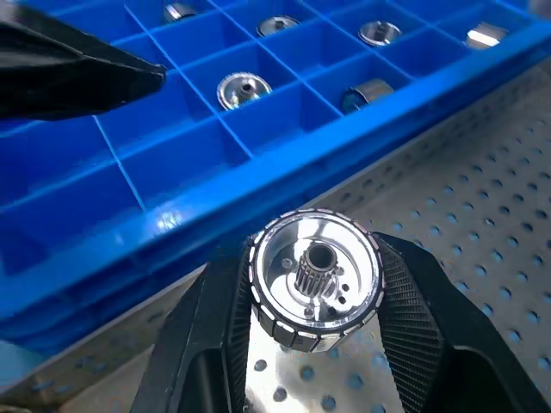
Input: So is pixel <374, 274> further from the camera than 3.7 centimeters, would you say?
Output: yes
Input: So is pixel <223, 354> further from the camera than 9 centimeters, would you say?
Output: no
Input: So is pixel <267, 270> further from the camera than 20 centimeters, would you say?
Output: no
